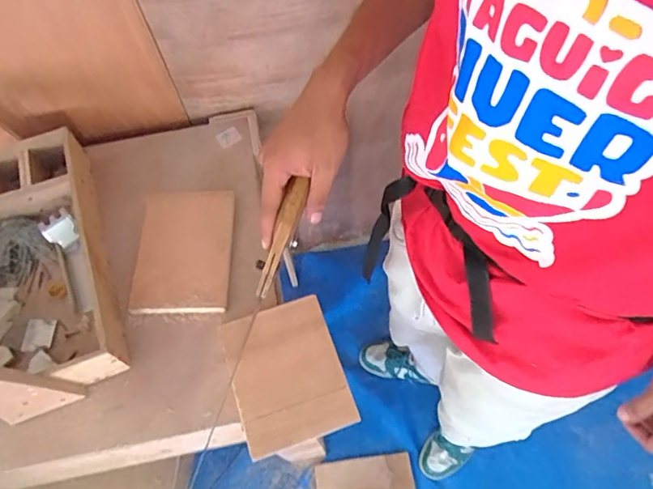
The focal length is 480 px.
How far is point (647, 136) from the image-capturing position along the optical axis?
10.00 inches

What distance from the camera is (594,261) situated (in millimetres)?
353

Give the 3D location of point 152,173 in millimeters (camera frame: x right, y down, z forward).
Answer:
(-346, -141, 959)

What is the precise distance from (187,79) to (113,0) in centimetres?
20.1

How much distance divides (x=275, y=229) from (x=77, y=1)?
1.960ft

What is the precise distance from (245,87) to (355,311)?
0.800m

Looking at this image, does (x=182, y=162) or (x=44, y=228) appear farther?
(x=182, y=162)

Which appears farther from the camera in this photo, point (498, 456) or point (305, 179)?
point (498, 456)

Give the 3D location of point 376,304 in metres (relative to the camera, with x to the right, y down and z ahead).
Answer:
(0.158, 0.192, 1.529)

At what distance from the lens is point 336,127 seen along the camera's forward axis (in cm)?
46.7

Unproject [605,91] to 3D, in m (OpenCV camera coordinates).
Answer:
(0.140, -0.077, 0.241)

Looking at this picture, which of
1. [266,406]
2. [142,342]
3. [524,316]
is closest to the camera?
[524,316]

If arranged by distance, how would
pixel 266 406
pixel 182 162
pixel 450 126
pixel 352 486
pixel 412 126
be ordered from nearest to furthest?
pixel 450 126, pixel 412 126, pixel 266 406, pixel 182 162, pixel 352 486

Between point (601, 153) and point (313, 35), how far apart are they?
75.0 centimetres

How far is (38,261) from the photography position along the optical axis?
84.8cm

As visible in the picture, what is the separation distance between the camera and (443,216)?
1.742 ft

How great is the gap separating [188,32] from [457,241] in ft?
2.045

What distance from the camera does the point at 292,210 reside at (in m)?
0.474

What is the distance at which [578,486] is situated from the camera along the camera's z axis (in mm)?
1305

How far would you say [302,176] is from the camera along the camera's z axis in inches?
18.75

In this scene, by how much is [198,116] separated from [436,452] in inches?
41.52

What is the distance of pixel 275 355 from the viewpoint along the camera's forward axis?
30.09 inches

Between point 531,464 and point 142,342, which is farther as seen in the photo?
point 531,464
